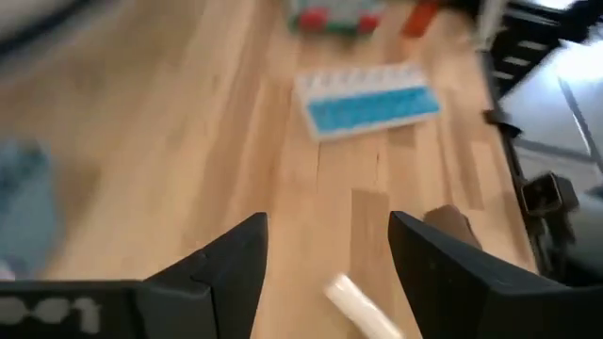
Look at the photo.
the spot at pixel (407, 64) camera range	0.506 m.
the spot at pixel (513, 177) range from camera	0.429 m.
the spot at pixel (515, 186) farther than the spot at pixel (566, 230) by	0.066 m.
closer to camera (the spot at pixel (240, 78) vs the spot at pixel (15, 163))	The spot at pixel (15, 163).
